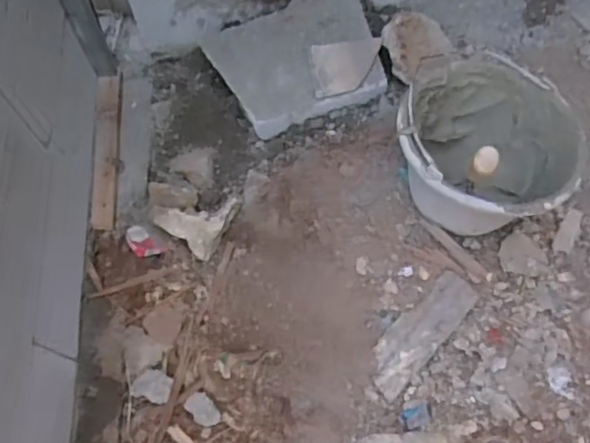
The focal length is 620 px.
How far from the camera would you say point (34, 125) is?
2.884ft

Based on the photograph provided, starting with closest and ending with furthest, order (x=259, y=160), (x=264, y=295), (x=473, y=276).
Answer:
1. (x=473, y=276)
2. (x=264, y=295)
3. (x=259, y=160)

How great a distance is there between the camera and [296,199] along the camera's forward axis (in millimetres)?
1040

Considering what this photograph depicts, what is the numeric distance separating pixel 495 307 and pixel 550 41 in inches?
19.34

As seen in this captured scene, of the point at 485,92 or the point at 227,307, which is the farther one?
the point at 227,307

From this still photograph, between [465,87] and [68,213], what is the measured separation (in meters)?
0.653

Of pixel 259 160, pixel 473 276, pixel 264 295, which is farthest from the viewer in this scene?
pixel 259 160

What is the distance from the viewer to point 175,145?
1.193m

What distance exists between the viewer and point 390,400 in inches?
33.23

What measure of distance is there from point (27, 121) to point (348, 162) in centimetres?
47.6

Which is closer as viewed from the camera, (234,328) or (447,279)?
(447,279)

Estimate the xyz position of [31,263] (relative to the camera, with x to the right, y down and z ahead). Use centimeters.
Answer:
(-35.8, 5.7, 85.3)

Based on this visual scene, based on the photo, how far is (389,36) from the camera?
1033 mm

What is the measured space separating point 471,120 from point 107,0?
2.457 feet

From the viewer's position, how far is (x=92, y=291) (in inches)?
42.36

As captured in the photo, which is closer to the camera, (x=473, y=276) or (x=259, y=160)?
(x=473, y=276)

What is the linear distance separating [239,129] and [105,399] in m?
0.530

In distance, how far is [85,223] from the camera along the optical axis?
1.089m

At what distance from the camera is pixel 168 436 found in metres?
1.018

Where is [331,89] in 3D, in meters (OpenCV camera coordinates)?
(0.063, -0.227, 1.058)

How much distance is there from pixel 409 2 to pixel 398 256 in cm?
50.7

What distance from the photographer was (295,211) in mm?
1046

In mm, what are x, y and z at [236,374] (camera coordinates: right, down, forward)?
(-94, 249, 1012)
